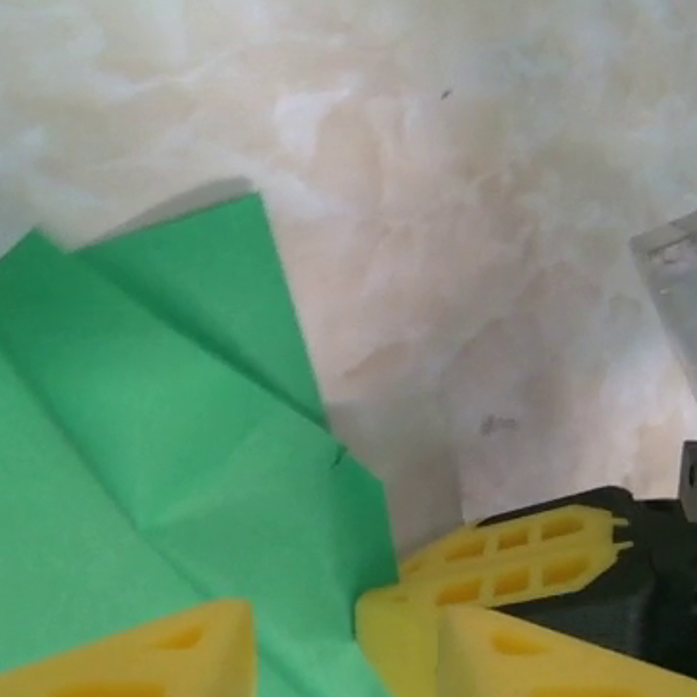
The paper at (60, 473): left or right of the hand?
Answer: Left
what's the forward distance to the paper at (60, 473) from the fingertips along the gripper's axis
Answer: Approximately 58 millimetres
